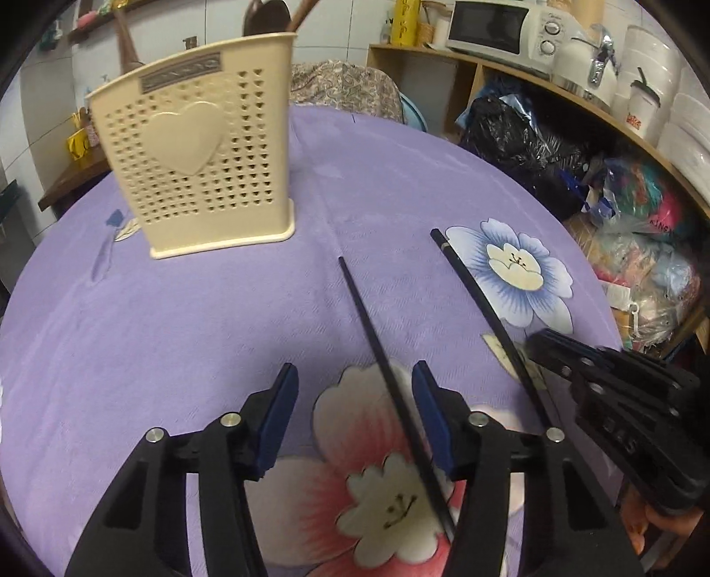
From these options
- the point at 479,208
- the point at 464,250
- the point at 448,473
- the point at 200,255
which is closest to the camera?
the point at 448,473

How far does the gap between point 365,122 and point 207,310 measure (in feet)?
1.355

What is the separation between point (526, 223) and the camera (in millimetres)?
262

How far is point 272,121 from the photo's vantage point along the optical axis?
13.0 centimetres

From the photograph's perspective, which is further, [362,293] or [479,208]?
[479,208]

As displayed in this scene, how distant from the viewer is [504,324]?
0.174m

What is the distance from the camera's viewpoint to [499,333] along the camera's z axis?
16.8cm

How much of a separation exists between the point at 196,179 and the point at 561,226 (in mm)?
398

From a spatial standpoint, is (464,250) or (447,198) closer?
(464,250)

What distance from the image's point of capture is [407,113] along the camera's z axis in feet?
2.761

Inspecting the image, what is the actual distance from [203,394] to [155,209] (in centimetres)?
13.9

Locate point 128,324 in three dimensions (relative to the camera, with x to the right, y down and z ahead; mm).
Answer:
(-162, 19, 144)

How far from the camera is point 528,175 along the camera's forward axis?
19.72 inches

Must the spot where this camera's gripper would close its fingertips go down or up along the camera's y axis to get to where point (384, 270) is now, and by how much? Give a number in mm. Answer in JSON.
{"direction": "up", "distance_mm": 54}

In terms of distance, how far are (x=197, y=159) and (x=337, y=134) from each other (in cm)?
27.7

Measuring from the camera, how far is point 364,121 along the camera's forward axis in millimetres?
405

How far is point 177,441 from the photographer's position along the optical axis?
2.63 inches

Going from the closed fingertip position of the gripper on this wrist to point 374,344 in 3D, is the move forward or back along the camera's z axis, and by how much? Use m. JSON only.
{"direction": "forward", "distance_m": 0.025}

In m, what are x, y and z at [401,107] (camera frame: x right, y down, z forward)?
(0.149, -0.612, 0.711)

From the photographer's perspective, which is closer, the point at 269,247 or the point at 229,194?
the point at 229,194

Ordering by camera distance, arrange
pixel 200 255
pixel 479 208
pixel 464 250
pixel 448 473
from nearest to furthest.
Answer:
1. pixel 448 473
2. pixel 200 255
3. pixel 464 250
4. pixel 479 208

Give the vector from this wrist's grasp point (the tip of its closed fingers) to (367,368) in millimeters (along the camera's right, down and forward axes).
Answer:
(7, 4, 17)

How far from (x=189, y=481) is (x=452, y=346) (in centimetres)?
17.1

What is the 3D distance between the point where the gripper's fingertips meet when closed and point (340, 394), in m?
0.019

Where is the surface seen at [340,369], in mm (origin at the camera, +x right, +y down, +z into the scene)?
(-8, 39, 146)

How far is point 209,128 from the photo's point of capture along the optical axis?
0.120 metres

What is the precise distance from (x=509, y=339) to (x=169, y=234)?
265 mm
